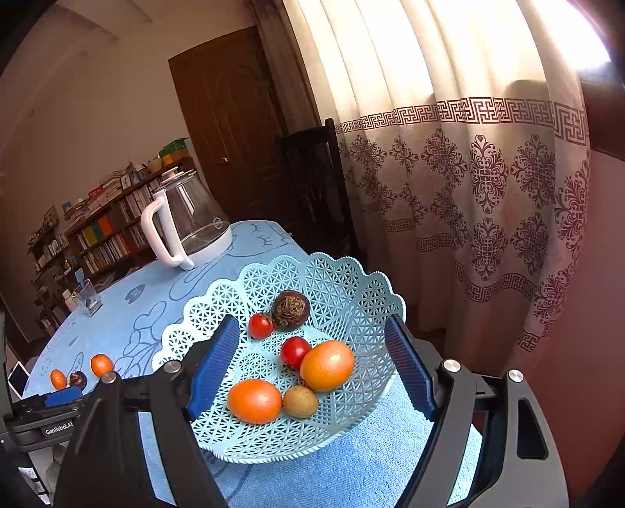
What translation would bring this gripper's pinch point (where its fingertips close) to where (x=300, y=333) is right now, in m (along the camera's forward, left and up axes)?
(0.106, 0.010, -0.042)

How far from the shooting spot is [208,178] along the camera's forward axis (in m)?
1.85

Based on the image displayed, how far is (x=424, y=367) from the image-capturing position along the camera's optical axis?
72mm

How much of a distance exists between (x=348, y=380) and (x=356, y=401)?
0.03 m

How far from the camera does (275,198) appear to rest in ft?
6.70

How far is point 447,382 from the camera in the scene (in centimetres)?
6.3

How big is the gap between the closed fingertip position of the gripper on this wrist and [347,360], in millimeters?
58

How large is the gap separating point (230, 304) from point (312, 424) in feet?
0.54

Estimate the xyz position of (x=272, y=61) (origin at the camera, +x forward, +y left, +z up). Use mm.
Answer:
(1259, 264, 1366)

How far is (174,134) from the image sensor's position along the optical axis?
1.61 metres

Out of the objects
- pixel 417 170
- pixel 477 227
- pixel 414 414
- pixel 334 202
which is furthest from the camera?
pixel 334 202

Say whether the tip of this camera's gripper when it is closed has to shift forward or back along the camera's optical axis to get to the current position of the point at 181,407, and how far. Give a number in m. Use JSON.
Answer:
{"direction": "back", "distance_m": 0.075}

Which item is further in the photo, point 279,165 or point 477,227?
point 279,165

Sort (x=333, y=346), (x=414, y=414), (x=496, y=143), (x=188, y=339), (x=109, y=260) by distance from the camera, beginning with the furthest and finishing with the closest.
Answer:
(x=109, y=260) → (x=496, y=143) → (x=188, y=339) → (x=333, y=346) → (x=414, y=414)

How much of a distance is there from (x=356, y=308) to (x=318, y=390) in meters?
0.09

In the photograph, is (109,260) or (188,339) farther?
(109,260)

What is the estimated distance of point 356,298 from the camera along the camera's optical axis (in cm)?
22.4

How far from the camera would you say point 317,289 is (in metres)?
0.26

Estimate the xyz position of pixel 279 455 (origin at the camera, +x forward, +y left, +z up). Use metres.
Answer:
(0.091, 0.016, -0.103)

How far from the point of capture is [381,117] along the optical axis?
0.68 metres

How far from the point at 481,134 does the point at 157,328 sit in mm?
620

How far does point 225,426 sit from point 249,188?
6.608 feet

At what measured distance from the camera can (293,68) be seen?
1.25 meters

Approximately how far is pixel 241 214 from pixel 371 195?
4.345 ft

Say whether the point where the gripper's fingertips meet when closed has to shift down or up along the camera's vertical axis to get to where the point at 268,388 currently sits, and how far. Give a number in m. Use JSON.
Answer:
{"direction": "down", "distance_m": 0.060}

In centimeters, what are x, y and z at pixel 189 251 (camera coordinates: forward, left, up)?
(44.0, 24.3, 0.9)

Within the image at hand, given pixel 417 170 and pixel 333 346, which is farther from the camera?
pixel 417 170
